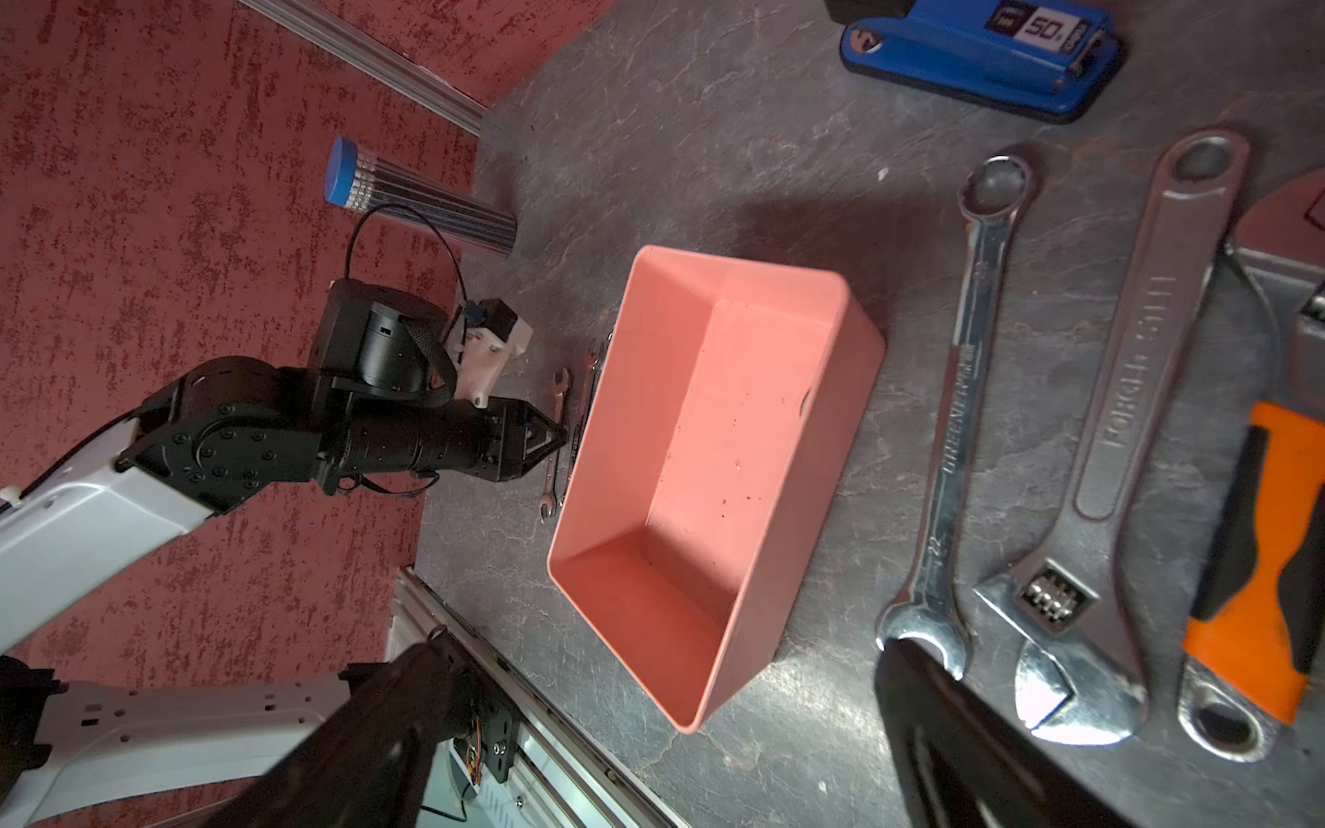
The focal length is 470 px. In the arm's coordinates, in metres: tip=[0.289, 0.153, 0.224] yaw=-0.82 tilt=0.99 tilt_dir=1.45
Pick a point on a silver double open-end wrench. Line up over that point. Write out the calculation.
Silver double open-end wrench: pixel (922, 616)
Going straight down, the gripper lands at: (941, 583)
Error right in the image ≈ -0.011 m
Error up in the image ≈ -0.016 m
Image right, in the arm's axes = (cos(yaw), sin(yaw)) = (cos(-0.82), sin(-0.82)) = (0.682, -0.731)
Image up, in the arm's axes = (-sin(yaw), cos(yaw)) = (0.731, 0.682)
Move = error right × image right + error up × image up = -0.011 × (0.682, -0.731) + (-0.016) × (0.731, 0.682) = (-0.019, -0.003) m
New position = tip + move = (0.289, 0.153) + (-0.019, -0.003) = (0.270, 0.150) m
Distance to move = √((-0.019)² + (-0.003)²) = 0.019 m
Lined up before moving (within 0.02 m)? 0.019 < 0.02, so yes
